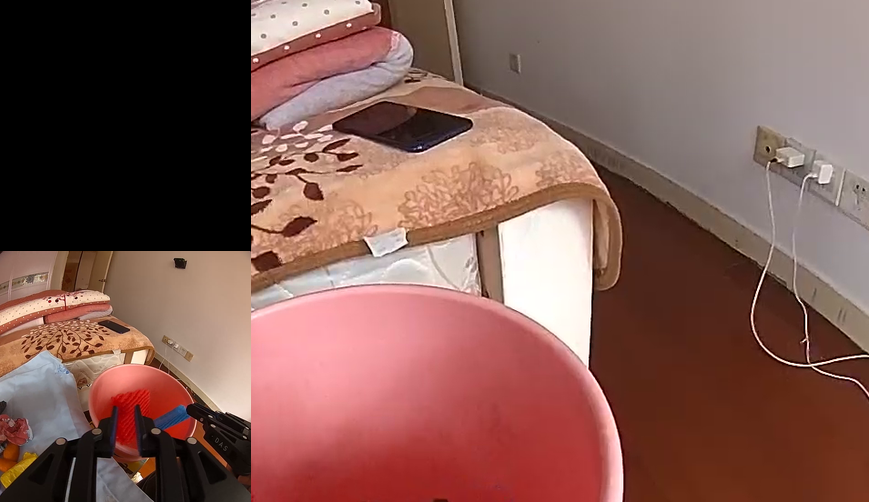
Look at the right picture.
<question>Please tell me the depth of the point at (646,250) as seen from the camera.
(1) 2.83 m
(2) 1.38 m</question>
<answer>(2)</answer>
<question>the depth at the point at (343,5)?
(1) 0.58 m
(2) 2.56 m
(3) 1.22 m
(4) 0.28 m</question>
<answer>(1)</answer>
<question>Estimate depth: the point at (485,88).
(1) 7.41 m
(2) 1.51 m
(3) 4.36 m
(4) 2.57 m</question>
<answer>(4)</answer>
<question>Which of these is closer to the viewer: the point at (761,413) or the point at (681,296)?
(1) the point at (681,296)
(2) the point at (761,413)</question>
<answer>(2)</answer>
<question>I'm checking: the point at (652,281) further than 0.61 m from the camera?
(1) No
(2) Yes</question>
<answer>(2)</answer>
